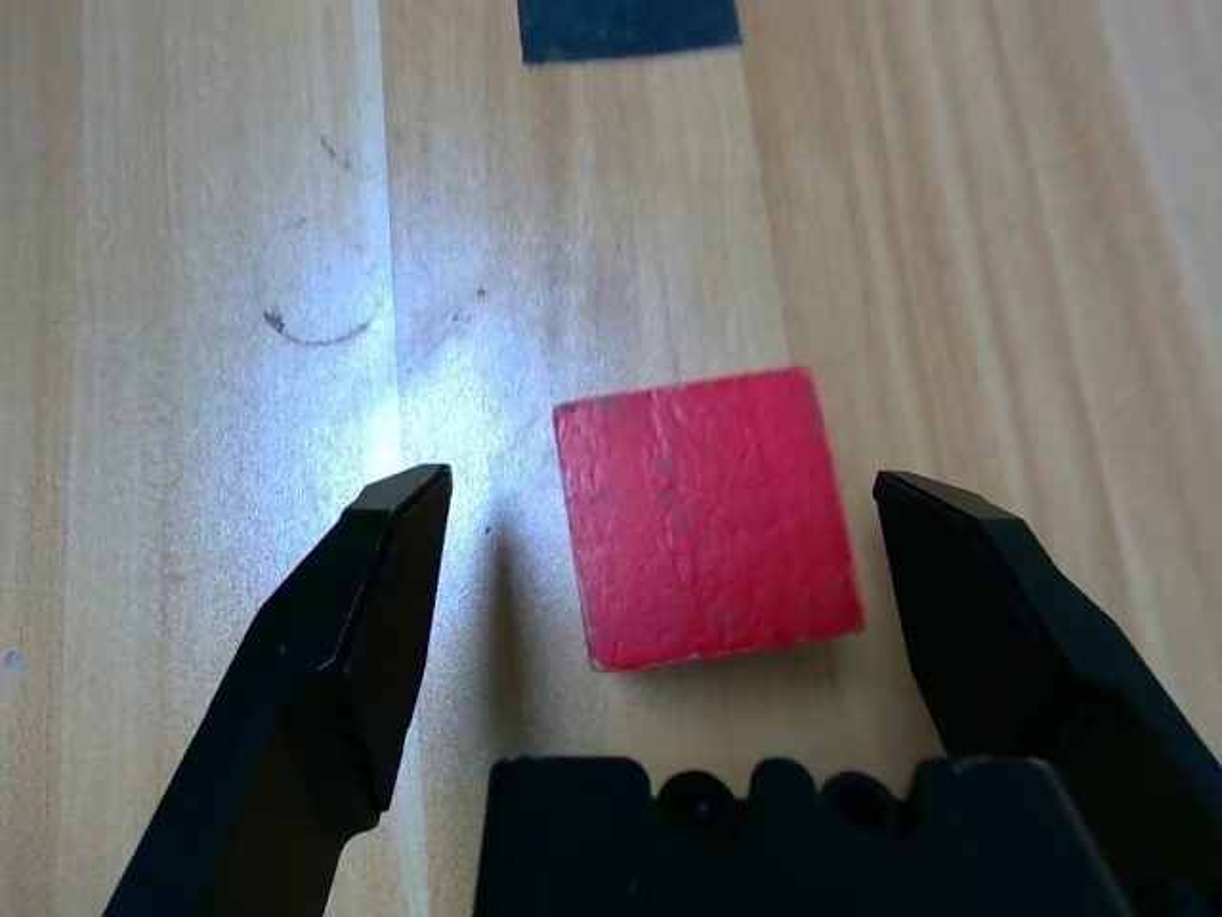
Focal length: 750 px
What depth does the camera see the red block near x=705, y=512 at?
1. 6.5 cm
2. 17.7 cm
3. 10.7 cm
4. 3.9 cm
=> 3
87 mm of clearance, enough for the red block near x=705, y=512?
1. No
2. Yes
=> 2
